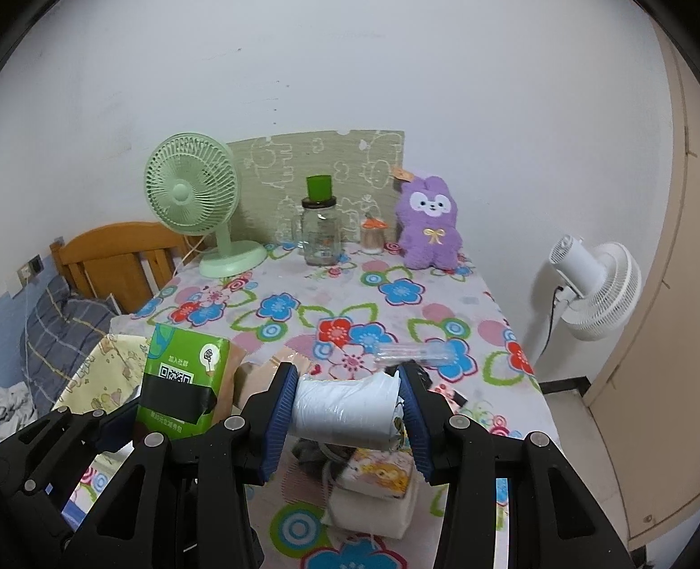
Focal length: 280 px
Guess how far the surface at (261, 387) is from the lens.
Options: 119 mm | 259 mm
119 mm
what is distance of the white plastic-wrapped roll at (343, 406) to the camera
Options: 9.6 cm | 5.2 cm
9.6 cm
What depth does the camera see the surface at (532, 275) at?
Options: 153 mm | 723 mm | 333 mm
723 mm
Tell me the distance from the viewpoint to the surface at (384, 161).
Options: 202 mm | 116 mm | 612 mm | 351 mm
612 mm
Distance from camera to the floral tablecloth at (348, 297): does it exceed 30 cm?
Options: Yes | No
Yes
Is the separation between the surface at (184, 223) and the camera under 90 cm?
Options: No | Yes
Yes
